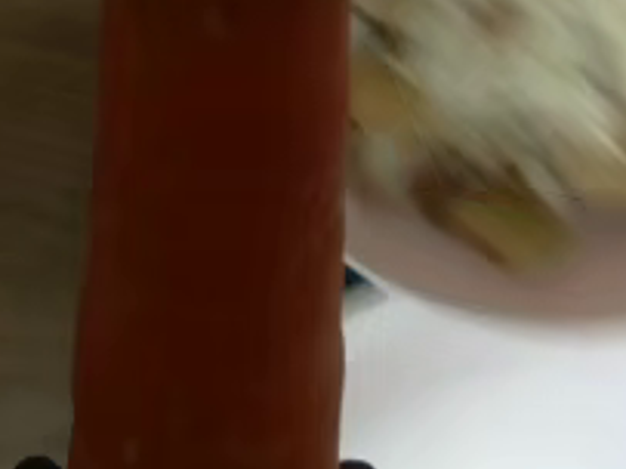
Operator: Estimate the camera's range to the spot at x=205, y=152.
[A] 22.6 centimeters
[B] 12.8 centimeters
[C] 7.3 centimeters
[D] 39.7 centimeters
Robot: C
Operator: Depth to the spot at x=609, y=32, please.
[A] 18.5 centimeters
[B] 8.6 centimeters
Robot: A
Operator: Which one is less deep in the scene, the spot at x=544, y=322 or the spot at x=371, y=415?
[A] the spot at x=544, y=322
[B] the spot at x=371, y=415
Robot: A
